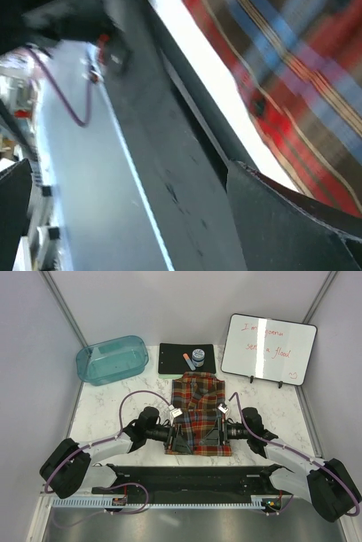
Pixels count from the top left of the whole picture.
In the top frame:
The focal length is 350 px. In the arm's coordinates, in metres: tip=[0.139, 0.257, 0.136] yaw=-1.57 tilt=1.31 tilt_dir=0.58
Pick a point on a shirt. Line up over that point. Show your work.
Shirt: pixel (331, 58)
Spot straight below the gripper: (274, 163)
Error right in the picture ≈ 0.039 m
Error up in the picture ≈ 0.048 m
Picture right, in the arm's axes = (cos(yaw), sin(yaw)) = (cos(-1.57), sin(-1.57)) = (0.001, -1.000)
Picture up, in the arm's axes = (-sin(yaw), cos(yaw)) = (1.000, 0.001)
Move = error right × picture right + error up × picture up = 0.039 × (0.001, -1.000) + 0.048 × (1.000, 0.001) = (0.048, -0.039) m
New position = tip + move = (0.139, 0.257) + (0.048, -0.039) = (0.187, 0.218) m
Distance to move = √(0.048² + (-0.039)²) = 0.062 m
Already lined up (within 0.02 m)? 0.062 ≥ 0.02, so no
